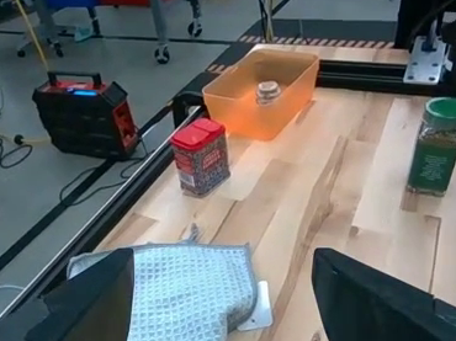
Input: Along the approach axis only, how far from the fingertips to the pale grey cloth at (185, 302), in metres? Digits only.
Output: 0.230
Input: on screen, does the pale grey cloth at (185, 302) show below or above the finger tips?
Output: below
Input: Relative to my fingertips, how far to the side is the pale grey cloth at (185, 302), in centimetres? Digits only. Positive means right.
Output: -1.4
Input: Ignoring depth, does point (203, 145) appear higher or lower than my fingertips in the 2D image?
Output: higher
